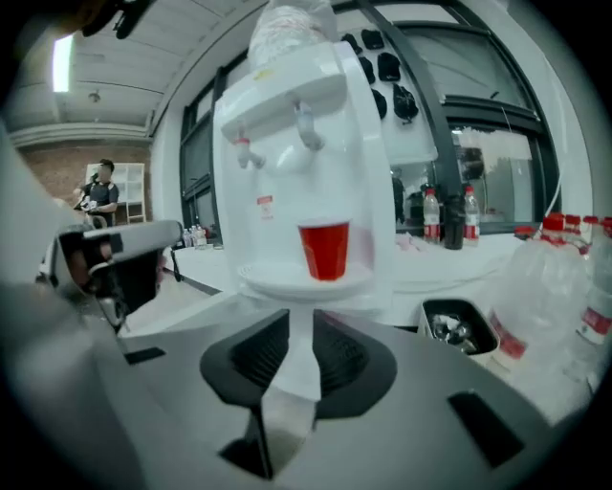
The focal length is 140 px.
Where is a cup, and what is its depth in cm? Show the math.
Position in the image: (325, 250)
Edge pixels: (305, 254), (347, 250)
Size in the image = √((347 - 305)² + (254 - 250)²) = 42 px
Physical size ≈ 5.0 cm
Depth = focal length · physical size / size in the image = 140 · 5.0 / 42 = 16.7 cm
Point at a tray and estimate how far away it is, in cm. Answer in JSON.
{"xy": [272, 282], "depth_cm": 19.7}
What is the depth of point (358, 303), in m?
0.186
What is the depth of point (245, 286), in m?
0.263
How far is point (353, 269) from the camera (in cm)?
19.4
